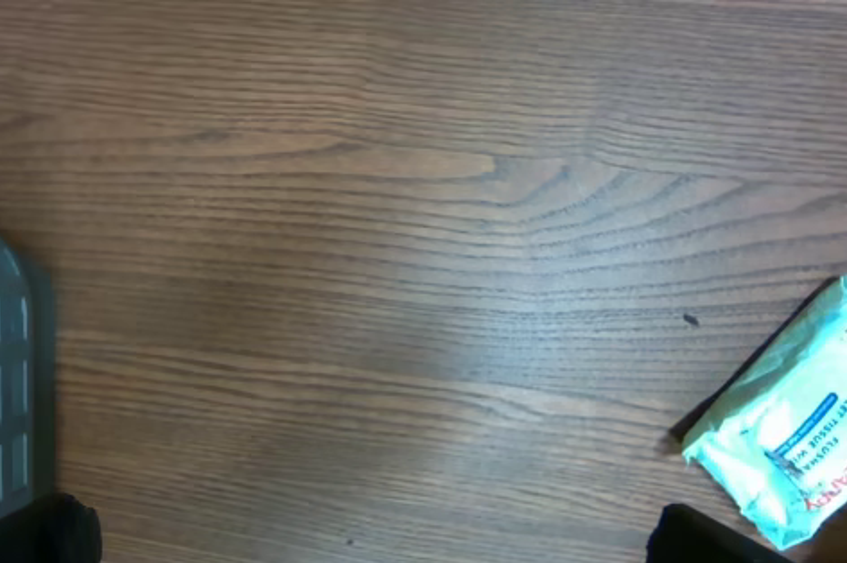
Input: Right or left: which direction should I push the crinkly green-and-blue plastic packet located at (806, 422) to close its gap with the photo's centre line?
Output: left
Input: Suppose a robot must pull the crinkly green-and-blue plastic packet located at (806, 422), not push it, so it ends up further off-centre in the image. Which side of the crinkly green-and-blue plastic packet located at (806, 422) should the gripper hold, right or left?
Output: right
